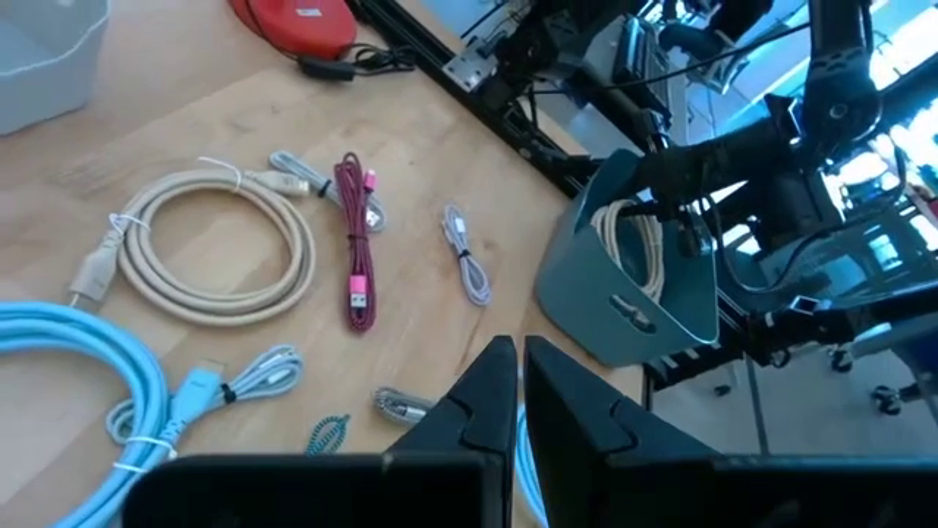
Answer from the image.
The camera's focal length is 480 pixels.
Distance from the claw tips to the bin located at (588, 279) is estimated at 0.40 metres.
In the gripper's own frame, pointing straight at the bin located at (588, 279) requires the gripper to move down.
